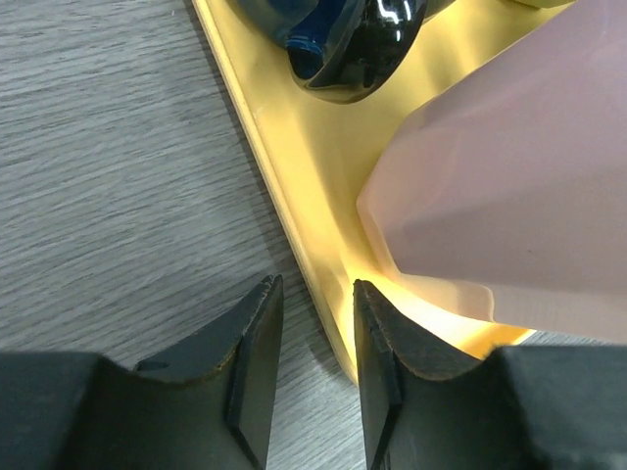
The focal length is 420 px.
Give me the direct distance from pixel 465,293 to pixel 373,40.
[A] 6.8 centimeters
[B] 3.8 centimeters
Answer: [A] 6.8 centimeters
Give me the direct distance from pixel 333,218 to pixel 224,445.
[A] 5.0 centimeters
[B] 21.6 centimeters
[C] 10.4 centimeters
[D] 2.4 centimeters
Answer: [C] 10.4 centimeters
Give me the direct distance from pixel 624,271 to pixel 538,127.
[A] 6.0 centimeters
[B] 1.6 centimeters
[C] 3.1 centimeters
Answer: [C] 3.1 centimeters
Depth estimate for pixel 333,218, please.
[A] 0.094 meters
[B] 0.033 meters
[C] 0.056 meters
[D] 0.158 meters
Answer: [D] 0.158 meters
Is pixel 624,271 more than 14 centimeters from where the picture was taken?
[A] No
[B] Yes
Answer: [A] No
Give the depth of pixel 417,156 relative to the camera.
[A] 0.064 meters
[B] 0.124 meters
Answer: [B] 0.124 meters
